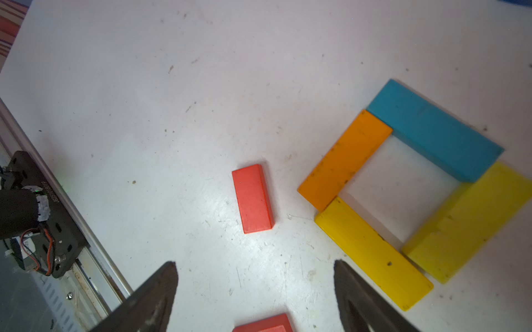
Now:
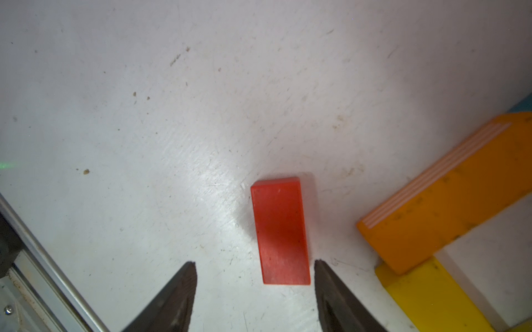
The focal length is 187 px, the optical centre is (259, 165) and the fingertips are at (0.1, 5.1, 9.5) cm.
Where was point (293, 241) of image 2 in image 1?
[259, 201]
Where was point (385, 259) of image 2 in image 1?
[312, 204]
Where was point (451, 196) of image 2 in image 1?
[337, 158]
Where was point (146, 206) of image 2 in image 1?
[170, 199]
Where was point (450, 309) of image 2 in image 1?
[354, 228]
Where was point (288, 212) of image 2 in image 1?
[254, 184]
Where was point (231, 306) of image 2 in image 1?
[228, 263]
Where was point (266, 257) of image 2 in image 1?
[244, 214]
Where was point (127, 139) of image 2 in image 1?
[160, 158]
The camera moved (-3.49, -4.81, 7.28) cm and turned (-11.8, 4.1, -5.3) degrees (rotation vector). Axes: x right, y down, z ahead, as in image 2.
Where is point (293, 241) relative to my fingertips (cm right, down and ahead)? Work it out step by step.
Match in image 1: (259, 201)
Lens distortion: small
Corrected for the turn = (259, 201) rotated by (11.8, -4.1, 5.3) degrees = (244, 161)
Parallax in y = 161 − 241 = -80 px
Pixels from centre = 161 − 165 = -4 px
Depth = (focal length × move down − pixels from centre × move ahead) / parallax = (187 × (-4.81) − (-4) × 7.28) / (-80) = (-899.47 − (-29.12)) / (-80) = -870.35 / (-80) = 10.9 cm
Right of the camera ≈ 2.0 cm
Down from the camera ≈ 4.1 cm
Offset = (right, down, depth) − fingertips = (2.0, 4.1, 10.9) − (0.1, 5.1, 9.5) = (1.9, -1.0, 1.4) cm
Is that point where the fingertips would close? no
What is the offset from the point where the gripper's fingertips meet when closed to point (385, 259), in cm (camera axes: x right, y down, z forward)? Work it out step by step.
Match in image 1: (312, 204)
Lens distortion: small
Corrected for the turn = (312, 204) rotated by (11.8, -4.1, 5.3) degrees = (295, 169)
Parallax in x = 295 − 385 = -90 px
Pixels from centre = 295 − 259 = 36 px
Depth = (focal length × move right − pixels from centre × move ahead) / parallax = (187 × (-3.49) − 36 × 7.28) / (-90) = (-652.63 − 262.08) / (-90) = -914.71 / (-90) = 10.2 cm
Right of the camera ≈ 6.9 cm
Down from the camera ≈ 4.8 cm
Offset = (right, down, depth) − fingertips = (6.9, 4.8, 10.2) − (0.1, 5.1, 9.5) = (6.8, -0.3, 0.7) cm
Is that point where the fingertips would close? no
